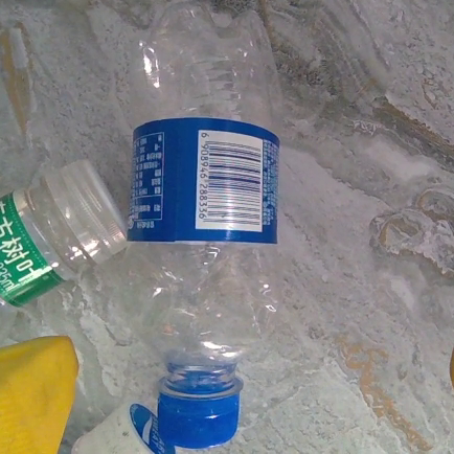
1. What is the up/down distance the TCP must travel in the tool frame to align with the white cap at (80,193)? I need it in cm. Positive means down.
-1.1
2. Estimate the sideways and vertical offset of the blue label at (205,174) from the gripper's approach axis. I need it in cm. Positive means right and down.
-1.9, -2.2
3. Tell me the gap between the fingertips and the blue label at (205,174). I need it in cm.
6.4
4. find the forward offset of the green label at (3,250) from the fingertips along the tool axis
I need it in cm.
4.9
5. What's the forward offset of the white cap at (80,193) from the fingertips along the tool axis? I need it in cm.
6.7
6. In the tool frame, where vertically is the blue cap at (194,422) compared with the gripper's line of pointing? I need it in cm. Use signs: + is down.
5.7
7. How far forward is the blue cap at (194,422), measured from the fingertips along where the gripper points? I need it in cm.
2.6
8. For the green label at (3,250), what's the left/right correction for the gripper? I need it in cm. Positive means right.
-8.8
